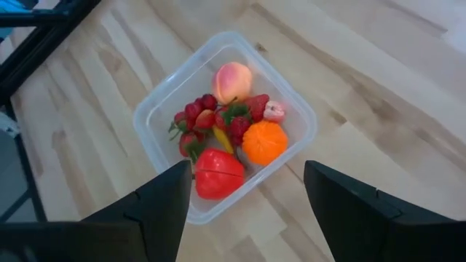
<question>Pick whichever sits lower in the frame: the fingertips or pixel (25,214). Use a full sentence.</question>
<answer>In the frame, pixel (25,214) appears lower than the fingertips.</answer>
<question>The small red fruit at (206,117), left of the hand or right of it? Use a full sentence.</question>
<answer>To center on the small red fruit at (206,117), the arm must translate left.</answer>
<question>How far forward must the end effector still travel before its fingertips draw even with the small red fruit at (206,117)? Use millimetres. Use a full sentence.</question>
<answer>Measured along the approach axis, the fingertips are short of the small red fruit at (206,117) by 186 mm.</answer>
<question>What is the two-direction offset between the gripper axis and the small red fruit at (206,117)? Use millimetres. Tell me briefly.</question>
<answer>Move the gripper 43 mm left and 33 mm down.</answer>
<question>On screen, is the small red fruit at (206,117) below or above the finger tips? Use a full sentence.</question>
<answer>In the photo, the small red fruit at (206,117) is above the finger tips.</answer>
